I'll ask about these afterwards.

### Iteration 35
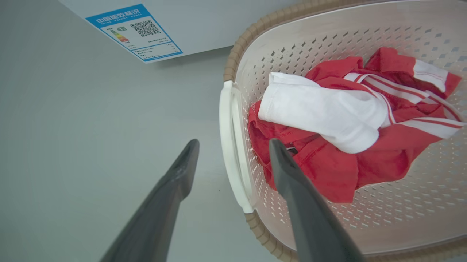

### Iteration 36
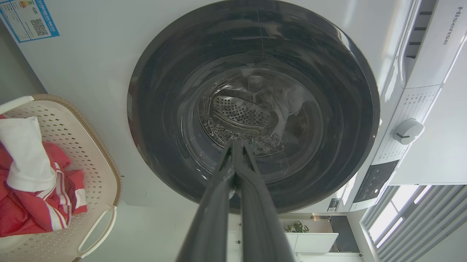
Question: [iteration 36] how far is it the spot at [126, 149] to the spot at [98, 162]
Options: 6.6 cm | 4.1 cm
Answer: 6.6 cm

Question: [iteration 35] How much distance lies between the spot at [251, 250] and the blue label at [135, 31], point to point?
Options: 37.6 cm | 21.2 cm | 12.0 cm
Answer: 37.6 cm

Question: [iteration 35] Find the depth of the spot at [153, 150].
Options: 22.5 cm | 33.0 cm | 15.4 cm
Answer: 33.0 cm

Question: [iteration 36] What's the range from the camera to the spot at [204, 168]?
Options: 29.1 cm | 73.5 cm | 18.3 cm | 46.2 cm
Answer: 46.2 cm

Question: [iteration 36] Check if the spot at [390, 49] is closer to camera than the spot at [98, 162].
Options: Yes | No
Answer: Yes

